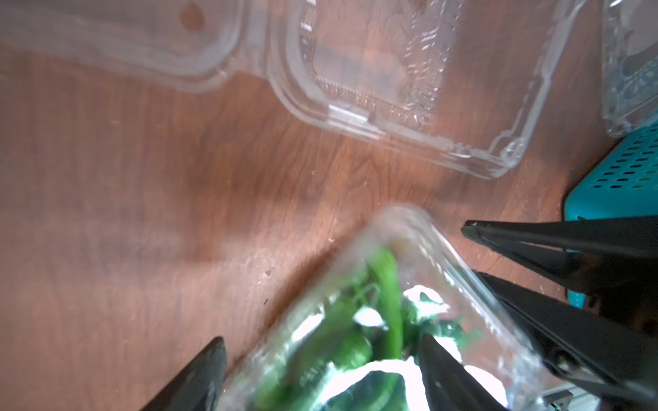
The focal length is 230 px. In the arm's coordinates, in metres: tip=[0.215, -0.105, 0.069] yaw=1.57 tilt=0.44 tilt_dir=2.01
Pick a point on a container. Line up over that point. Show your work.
Container: pixel (426, 77)
Going straight down, the gripper lands at: (290, 269)
Error right in the image: about 0.090 m
Error up in the image: about 0.108 m
Image right, in the arm's axes = (cos(yaw), sin(yaw)) = (cos(1.57), sin(1.57)) = (0.001, 1.000)
Image up, in the arm's axes = (-sin(yaw), cos(yaw)) = (-1.000, 0.001)
Move = error right * image right + error up * image up = 0.090 * (0.001, 1.000) + 0.108 * (-1.000, 0.001) = (-0.108, 0.090) m
Goal = tip + move = (0.215, -0.105) + (-0.108, 0.090) = (0.107, -0.015) m
Distance to move = sqrt((-0.108)^2 + 0.090^2) = 0.141 m
Lined up before moving (within 0.02 m)? 0.141 >= 0.02, so no
